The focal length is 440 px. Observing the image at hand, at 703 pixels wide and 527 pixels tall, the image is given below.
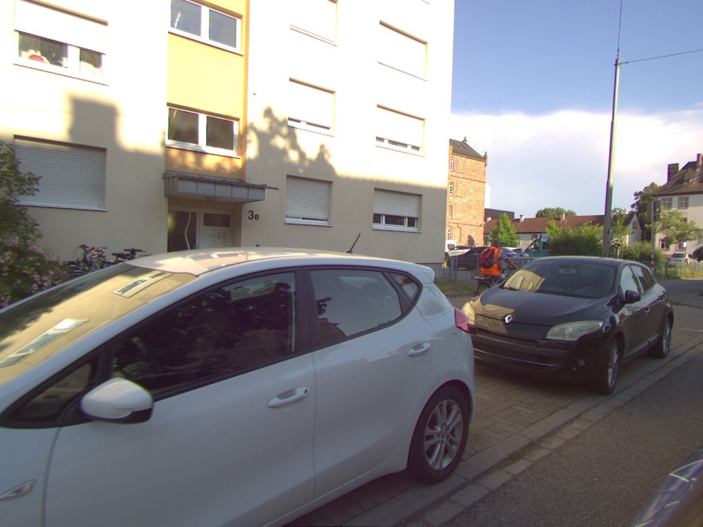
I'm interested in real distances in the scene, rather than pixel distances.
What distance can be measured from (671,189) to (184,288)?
9047 cm

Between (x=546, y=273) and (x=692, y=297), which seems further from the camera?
(x=692, y=297)

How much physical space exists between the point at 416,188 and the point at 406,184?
0.57 meters

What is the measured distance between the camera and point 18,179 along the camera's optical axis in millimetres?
7311

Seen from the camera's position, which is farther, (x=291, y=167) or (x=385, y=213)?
(x=385, y=213)

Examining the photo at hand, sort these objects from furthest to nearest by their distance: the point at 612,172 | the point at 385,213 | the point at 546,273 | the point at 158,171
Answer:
the point at 612,172 → the point at 385,213 → the point at 158,171 → the point at 546,273

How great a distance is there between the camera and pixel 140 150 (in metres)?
10.2

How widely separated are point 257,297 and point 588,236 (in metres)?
25.5

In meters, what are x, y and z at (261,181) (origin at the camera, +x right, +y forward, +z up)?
(-2.55, 12.21, 2.23)

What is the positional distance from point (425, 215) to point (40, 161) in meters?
12.1

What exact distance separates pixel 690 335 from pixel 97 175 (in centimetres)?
1270

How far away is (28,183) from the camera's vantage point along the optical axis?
8.90m

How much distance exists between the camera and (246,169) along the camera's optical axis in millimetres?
11901

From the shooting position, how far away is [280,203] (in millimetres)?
12660

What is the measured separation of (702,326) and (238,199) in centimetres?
1106

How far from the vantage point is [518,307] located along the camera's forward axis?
17.1 feet

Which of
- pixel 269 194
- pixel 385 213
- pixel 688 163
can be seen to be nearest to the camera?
pixel 269 194

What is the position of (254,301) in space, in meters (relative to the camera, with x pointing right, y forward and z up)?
(-0.80, 3.57, -0.30)

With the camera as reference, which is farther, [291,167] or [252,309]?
[291,167]

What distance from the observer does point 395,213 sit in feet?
51.8

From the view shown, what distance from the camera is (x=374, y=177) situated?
14.9m

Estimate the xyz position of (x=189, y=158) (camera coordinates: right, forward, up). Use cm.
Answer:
(-425, 1120, 263)

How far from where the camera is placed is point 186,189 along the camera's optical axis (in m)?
9.80
